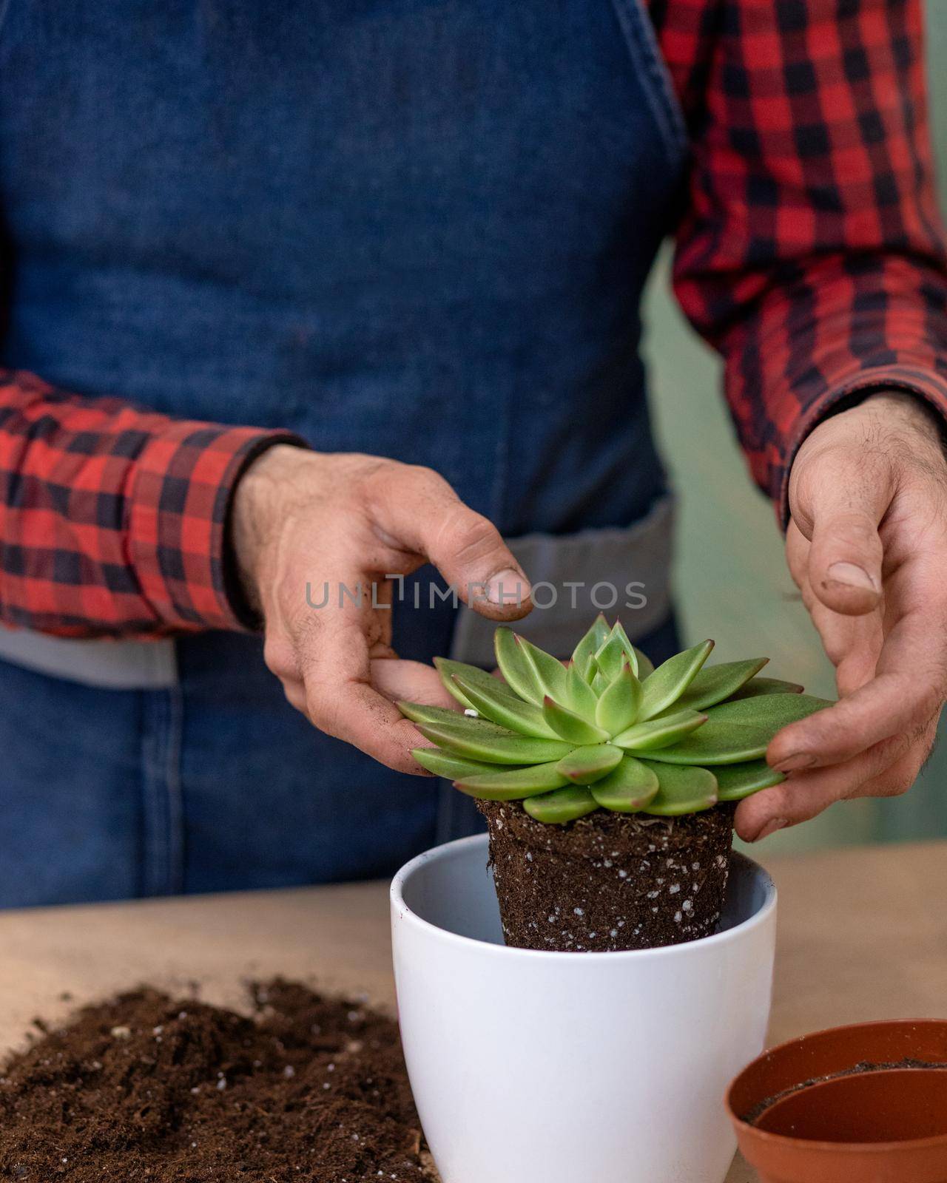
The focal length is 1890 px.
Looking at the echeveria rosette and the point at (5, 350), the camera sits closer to the echeveria rosette.
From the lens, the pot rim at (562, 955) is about 592 millimeters away.
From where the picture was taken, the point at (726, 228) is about 913 millimeters away.
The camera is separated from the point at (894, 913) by 819 millimeters.
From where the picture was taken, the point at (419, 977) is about 623 millimeters away.
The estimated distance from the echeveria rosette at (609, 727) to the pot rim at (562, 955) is 77 millimeters.
